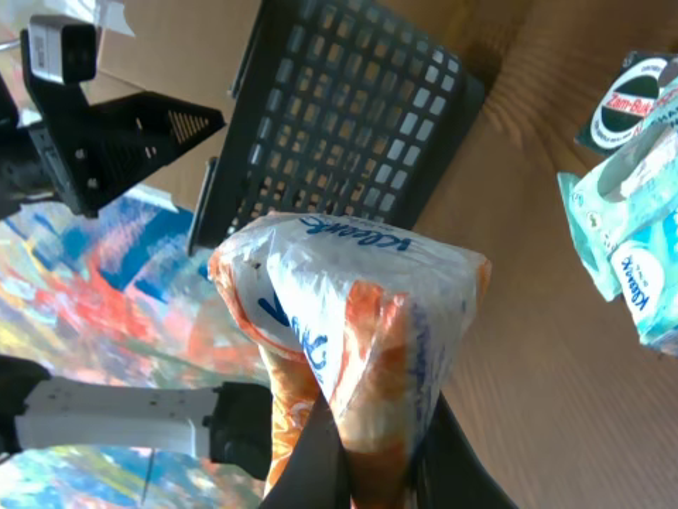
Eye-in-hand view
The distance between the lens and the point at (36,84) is 34 centimeters.
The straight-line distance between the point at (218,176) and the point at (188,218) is 52 centimeters.
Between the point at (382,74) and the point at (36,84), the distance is 33 centimeters.
